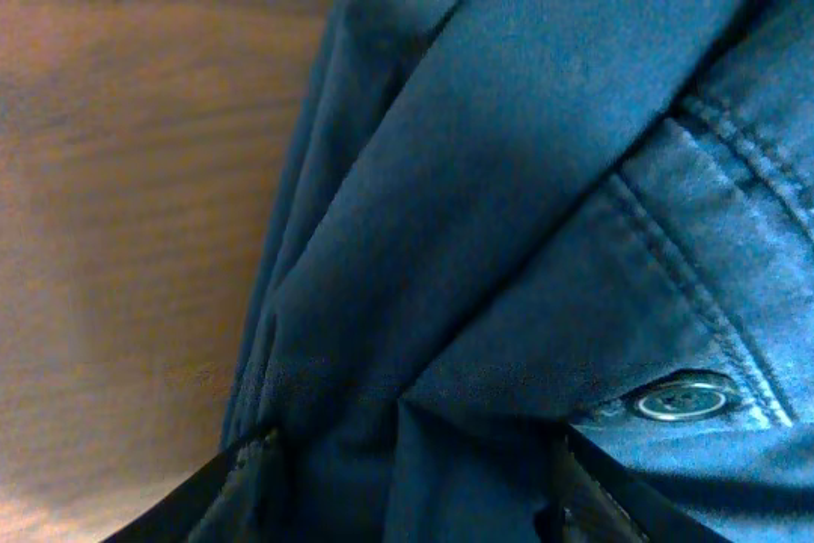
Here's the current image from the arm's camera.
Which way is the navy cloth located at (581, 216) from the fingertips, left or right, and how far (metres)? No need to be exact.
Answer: right: 0.03 metres
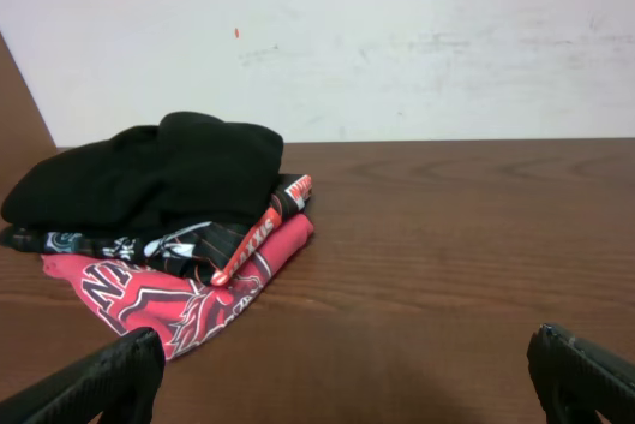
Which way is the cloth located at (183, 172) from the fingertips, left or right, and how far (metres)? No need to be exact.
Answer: left: 0.14 metres
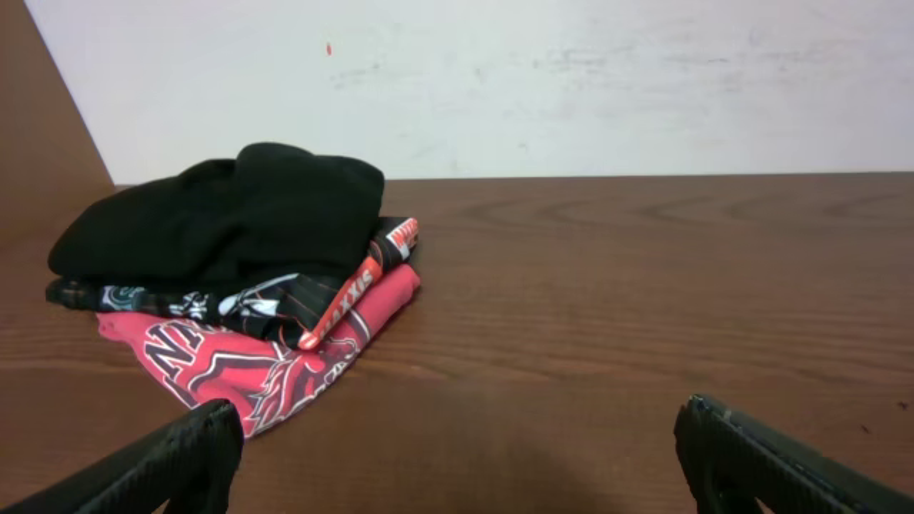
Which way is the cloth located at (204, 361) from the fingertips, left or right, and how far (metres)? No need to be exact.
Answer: left: 0.17 metres
